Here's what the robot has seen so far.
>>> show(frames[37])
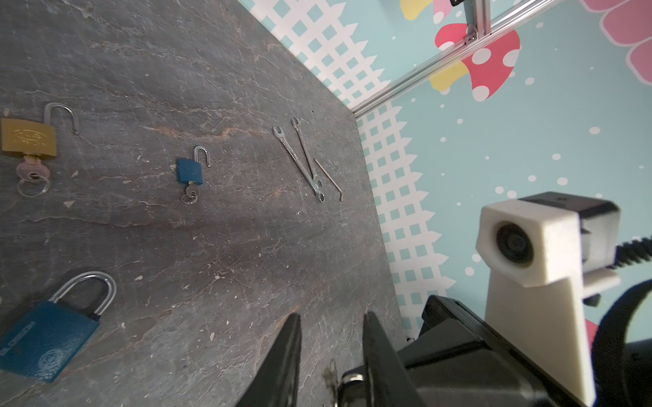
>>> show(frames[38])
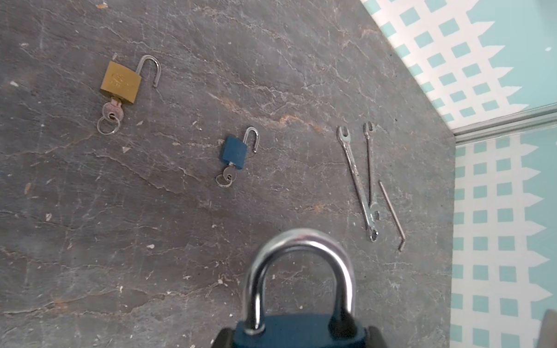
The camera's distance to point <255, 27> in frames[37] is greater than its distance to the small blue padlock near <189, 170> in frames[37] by 21.4 cm.
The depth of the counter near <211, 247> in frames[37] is 26.3 cm.
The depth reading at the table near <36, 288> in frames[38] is 21.0 cm.
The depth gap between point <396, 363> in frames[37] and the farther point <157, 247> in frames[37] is 15.2 cm.
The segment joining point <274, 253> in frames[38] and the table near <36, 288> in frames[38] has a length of 20.3 cm.
